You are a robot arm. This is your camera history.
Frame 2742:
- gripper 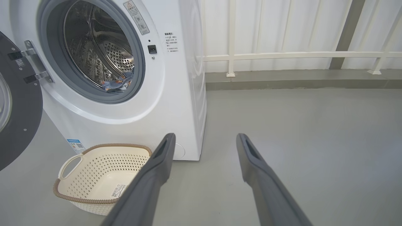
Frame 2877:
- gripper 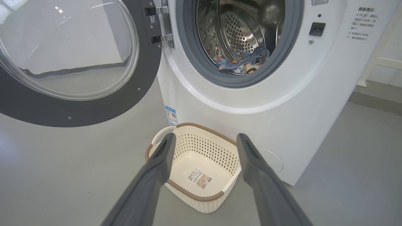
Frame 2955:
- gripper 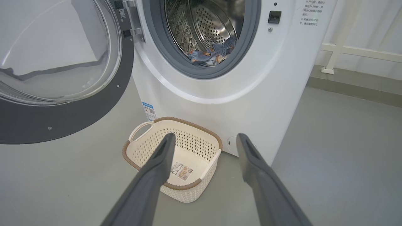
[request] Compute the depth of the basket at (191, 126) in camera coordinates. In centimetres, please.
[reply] 54.4 cm
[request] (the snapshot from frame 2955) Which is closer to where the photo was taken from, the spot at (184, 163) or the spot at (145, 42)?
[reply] the spot at (145, 42)
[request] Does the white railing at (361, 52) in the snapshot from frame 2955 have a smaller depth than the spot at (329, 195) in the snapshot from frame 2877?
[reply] nope
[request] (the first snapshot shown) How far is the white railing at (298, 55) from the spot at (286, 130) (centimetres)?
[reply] 64.8 cm
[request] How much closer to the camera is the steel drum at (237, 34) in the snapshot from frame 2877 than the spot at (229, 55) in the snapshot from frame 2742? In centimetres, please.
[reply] 46.2 cm
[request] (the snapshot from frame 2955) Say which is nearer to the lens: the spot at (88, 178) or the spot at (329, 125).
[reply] the spot at (88, 178)
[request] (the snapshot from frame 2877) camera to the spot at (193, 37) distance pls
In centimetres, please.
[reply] 48.1 cm
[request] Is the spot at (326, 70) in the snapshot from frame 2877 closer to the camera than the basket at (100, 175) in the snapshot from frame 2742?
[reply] yep
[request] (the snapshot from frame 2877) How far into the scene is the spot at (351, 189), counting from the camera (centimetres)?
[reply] 47.0 cm
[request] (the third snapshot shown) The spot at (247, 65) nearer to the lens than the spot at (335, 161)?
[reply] yep
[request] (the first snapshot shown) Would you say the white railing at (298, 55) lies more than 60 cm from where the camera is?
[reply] yep
